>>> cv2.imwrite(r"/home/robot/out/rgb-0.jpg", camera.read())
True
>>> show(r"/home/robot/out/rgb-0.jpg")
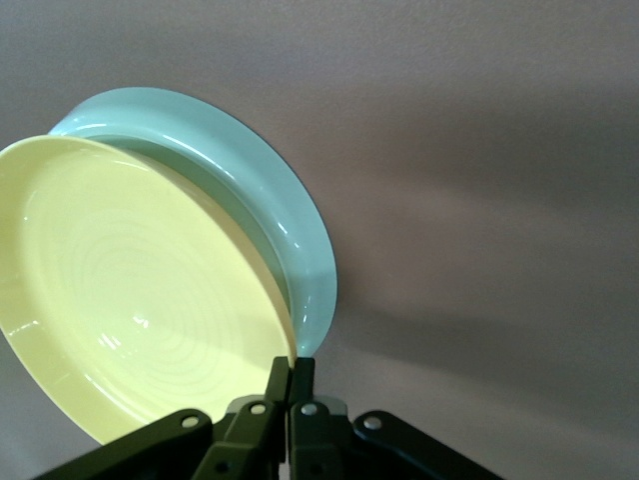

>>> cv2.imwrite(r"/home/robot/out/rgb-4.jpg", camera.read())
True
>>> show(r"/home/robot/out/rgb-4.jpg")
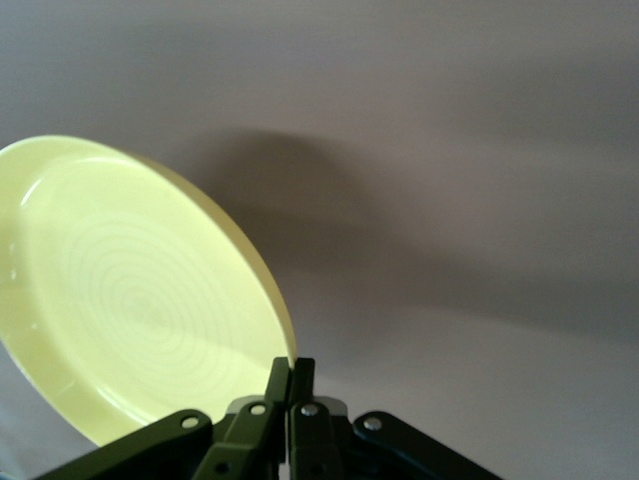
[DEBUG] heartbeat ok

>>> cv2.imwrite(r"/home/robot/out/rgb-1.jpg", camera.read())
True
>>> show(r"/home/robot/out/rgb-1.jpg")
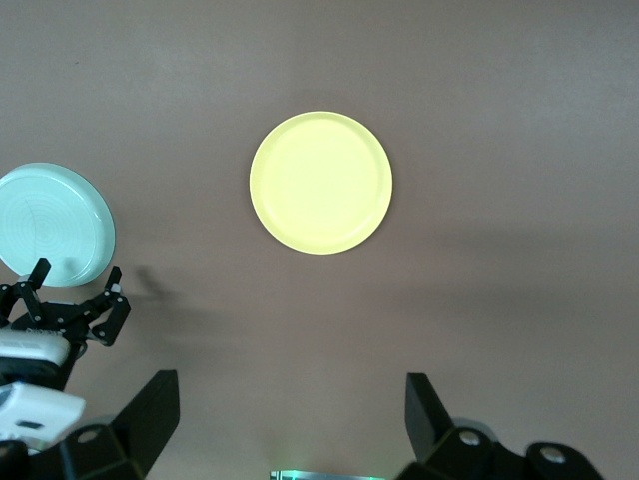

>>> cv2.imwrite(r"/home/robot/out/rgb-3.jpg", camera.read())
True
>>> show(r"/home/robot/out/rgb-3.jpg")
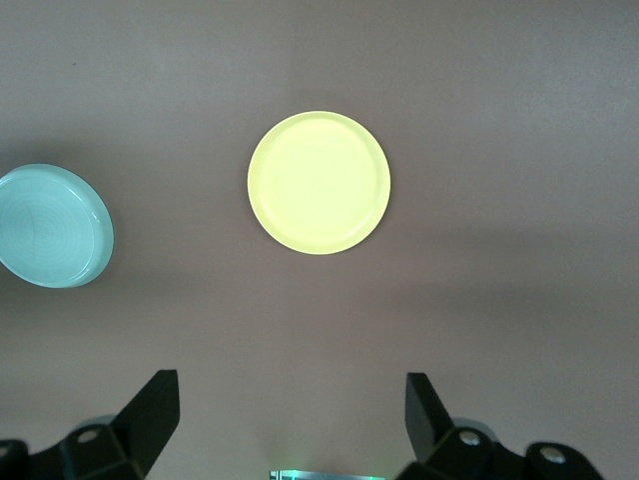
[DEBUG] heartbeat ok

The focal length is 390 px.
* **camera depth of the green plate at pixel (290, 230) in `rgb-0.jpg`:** 17 centimetres
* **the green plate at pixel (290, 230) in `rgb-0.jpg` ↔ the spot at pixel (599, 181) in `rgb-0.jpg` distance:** 12 centimetres
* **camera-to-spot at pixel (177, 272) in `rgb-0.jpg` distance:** 18 centimetres
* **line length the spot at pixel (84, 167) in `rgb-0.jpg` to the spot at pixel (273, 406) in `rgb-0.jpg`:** 13 centimetres
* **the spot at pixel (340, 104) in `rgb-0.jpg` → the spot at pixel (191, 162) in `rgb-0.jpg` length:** 7 centimetres
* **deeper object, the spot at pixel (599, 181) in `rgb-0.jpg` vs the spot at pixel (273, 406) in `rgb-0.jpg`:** The spot at pixel (599, 181) in `rgb-0.jpg`
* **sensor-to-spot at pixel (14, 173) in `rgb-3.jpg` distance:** 50 centimetres
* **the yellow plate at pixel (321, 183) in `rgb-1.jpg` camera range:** 52 centimetres
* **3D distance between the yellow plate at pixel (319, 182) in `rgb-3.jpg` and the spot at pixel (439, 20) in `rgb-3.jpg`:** 24 centimetres
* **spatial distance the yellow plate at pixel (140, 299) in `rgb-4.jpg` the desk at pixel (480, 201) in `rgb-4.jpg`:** 18 centimetres
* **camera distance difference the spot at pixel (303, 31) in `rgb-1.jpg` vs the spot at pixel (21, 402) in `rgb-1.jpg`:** 13 centimetres
